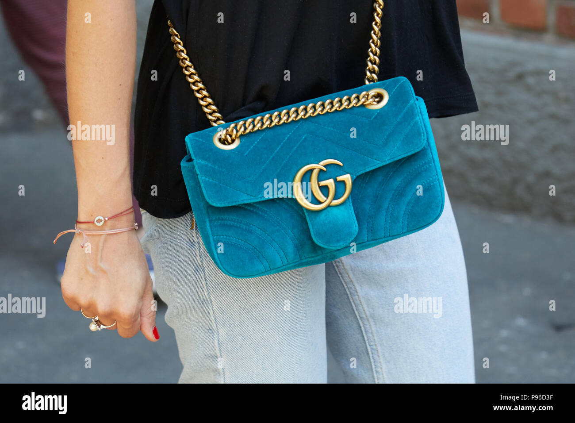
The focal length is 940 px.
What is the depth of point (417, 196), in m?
0.912
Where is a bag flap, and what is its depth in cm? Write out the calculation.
Location: (308, 147)
Opposite edges: (198, 176), (426, 116)
Size in the image = √((426 − 198)² + (176 − 116)²) = 236 px
Actual size ≈ 22.1 cm
Distance = focal length × actual size / size in the image = 940 × 22.1 / 236 = 88.0 cm
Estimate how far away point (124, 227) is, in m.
0.904
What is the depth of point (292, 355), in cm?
93.0
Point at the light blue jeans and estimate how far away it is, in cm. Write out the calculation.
Location: (318, 312)
Opposite edges: (160, 296), (470, 319)
Size in the image = √((470 − 160)² + (319 − 296)²) = 311 px
Actual size ≈ 32.3 cm
Distance = focal length × actual size / size in the image = 940 × 32.3 / 311 = 97.6 cm
